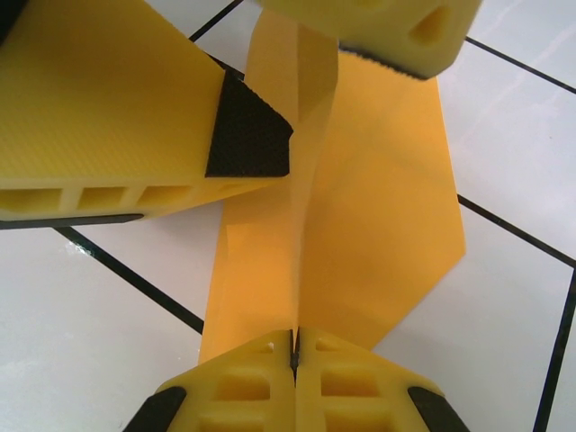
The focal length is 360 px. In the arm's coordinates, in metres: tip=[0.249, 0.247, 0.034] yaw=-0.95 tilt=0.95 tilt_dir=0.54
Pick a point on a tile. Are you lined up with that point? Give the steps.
Tile: at (88, 346)
Going straight down, the gripper lands at: (287, 362)
Offset right in the image ~ -0.064 m
Offset up in the image ~ 0.005 m
Image right, in the arm's axes = (cos(yaw), sin(yaw)) = (cos(-0.95), sin(-0.95)) = (0.582, -0.813)
Image up, in the arm's axes = (-sin(yaw), cos(yaw)) = (0.813, 0.582)
Move = offset right * image right + offset up * image up = -0.064 * (0.582, -0.813) + 0.005 * (0.813, 0.582) = (-0.033, 0.055) m
Target = tip + move = (0.249, 0.247) + (-0.033, 0.055) = (0.216, 0.302) m
Length of the move = sqrt((-0.033)**2 + 0.055**2) = 0.064 m
Lined up (within 0.02 m)? 0.064 >= 0.02, so no
